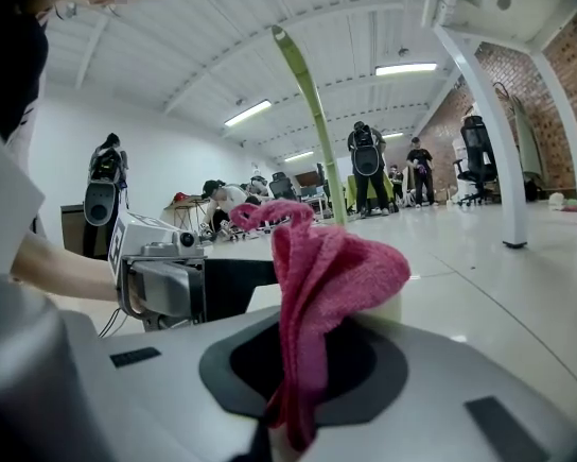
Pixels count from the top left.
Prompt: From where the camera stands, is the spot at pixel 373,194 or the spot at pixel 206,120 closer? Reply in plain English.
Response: The spot at pixel 373,194, I think.

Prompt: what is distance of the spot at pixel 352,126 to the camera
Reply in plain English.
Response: Roughly 14.7 feet from the viewpoint.

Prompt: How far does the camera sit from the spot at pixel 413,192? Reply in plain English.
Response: That's 11.4 feet.

